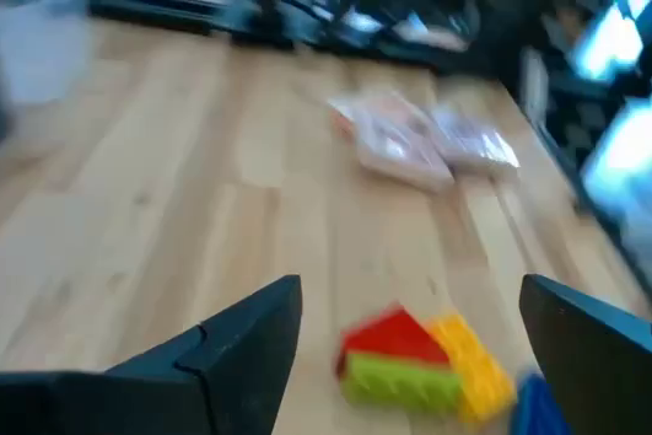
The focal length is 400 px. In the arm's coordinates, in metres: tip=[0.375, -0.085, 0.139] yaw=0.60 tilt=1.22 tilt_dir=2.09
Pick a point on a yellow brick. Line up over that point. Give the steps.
Yellow brick: at (490, 392)
Spot straight below the gripper: below the picture
Error right in the picture ~ 0.078 m
Error up in the picture ~ 0.040 m
Picture right, in the arm's axes = (cos(yaw), sin(yaw)) = (cos(0.60), sin(0.60)) = (0.825, 0.565)
Picture up, in the arm's axes = (-sin(yaw), cos(yaw)) = (-0.565, 0.825)
Move = error right * picture right + error up * picture up = 0.078 * (0.825, 0.565) + 0.040 * (-0.565, 0.825) = (0.042, 0.077) m
New position = tip + move = (0.375, -0.085) + (0.042, 0.077) = (0.417, -0.008) m
Distance to move = sqrt(0.042**2 + 0.077**2) = 0.088 m
Lined up already (within 0.02 m)? 0.088 >= 0.02, so no
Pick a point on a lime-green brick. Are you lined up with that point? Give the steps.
Lime-green brick: at (383, 380)
Spot straight below the gripper: below the picture
Error right in the picture ~ 0.014 m
Error up in the picture ~ 0.038 m
Picture right, in the arm's axes = (cos(yaw), sin(yaw)) = (cos(0.60), sin(0.60)) = (0.825, 0.565)
Picture up, in the arm's axes = (-sin(yaw), cos(yaw)) = (-0.565, 0.825)
Move = error right * picture right + error up * picture up = 0.014 * (0.825, 0.565) + 0.038 * (-0.565, 0.825) = (-0.010, 0.039) m
New position = tip + move = (0.375, -0.085) + (-0.010, 0.039) = (0.365, -0.046) m
Distance to move = sqrt((-0.010)**2 + 0.039**2) = 0.040 m
Lined up (within 0.02 m)? 0.040 >= 0.02, so no
